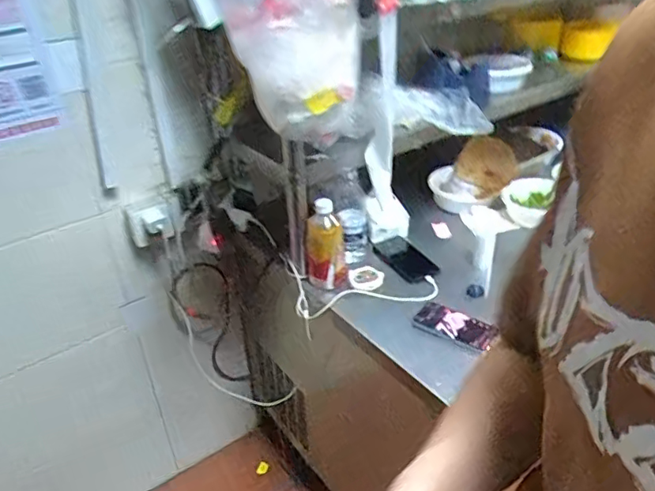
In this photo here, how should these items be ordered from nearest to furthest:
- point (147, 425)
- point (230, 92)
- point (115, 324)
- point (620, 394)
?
1. point (620, 394)
2. point (230, 92)
3. point (115, 324)
4. point (147, 425)

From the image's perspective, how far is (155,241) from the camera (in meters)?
1.23

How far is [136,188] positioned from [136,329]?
367 millimetres

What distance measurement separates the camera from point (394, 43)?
3.373ft

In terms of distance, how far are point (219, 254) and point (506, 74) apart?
78.3 cm

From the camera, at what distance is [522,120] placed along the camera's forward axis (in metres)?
1.56

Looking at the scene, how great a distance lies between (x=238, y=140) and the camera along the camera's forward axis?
44.61 inches

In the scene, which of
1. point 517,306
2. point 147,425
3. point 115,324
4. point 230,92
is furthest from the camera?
point 147,425

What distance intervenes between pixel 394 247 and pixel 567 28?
876 mm

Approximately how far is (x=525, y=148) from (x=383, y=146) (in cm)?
67.2

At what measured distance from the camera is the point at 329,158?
1039 millimetres

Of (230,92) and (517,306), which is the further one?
(230,92)

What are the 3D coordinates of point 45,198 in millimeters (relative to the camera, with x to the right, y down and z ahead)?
(-627, -104, 1223)

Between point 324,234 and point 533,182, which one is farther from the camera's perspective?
point 533,182

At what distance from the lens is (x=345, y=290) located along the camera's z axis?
1071 millimetres

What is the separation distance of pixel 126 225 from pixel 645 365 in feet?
3.51

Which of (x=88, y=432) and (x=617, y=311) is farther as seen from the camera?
(x=88, y=432)

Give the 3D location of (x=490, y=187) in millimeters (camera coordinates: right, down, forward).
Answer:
(371, -132, 1255)

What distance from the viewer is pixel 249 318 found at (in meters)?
1.34

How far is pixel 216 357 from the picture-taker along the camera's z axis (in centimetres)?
146.8

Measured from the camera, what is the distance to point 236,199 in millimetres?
1215

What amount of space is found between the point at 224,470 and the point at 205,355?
1.247 feet

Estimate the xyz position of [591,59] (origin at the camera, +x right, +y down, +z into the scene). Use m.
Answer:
(0.769, -0.543, 1.607)
